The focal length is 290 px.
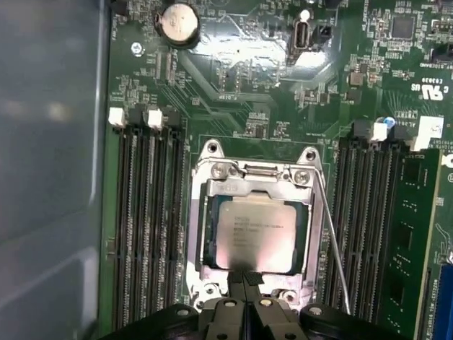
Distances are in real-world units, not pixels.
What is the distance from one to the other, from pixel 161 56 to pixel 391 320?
19.6 centimetres

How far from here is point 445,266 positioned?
0.543 ft

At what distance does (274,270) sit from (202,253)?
43 millimetres

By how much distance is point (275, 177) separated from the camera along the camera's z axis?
16.1 centimetres

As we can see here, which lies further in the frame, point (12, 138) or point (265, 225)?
point (265, 225)

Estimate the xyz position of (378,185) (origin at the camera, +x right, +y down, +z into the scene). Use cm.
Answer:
(8.6, 0.9, 16.2)

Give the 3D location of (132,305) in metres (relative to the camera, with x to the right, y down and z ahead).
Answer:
(-0.058, 0.083, 0.172)

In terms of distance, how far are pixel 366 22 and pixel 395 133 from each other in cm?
6.6

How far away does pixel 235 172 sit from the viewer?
0.530 ft

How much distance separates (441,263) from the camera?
168mm

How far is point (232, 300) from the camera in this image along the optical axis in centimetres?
10.9

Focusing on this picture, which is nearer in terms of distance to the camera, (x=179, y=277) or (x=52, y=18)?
(x=52, y=18)

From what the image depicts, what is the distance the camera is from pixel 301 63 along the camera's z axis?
0.533ft

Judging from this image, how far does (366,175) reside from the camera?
16.2 centimetres

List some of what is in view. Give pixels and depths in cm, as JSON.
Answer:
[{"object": "cpu", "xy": [256, 233], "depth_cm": 16.1}, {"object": "green motherboard", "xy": [234, 91], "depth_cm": 16.4}]

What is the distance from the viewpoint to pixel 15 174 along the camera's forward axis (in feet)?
0.342

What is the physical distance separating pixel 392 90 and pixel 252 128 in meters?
0.083
